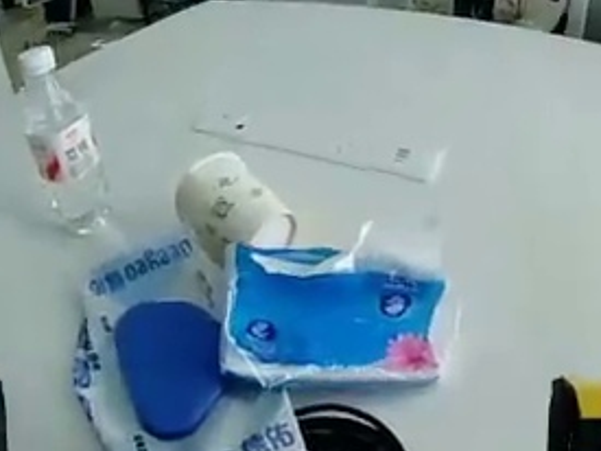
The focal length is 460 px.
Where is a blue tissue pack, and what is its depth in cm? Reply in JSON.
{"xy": [311, 322], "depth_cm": 28.3}
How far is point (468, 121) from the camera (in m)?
0.556
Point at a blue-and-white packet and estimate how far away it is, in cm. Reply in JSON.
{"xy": [250, 434], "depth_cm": 23.9}
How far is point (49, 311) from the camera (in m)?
0.367
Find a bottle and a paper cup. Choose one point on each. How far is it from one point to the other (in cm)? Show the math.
Bottle: pixel (60, 136), depth: about 37.6 cm
Paper cup: pixel (224, 202), depth: about 36.7 cm
Difference in the image plane: about 15.6 cm
Depth difference = 37.6 - 36.7 = 0.9 cm
Straight-line distance = sqrt(difference in the image plane^2 + depth difference^2) = sqrt(15.6^2 + 0.9^2) = 15.6 cm
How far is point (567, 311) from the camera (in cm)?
30.4
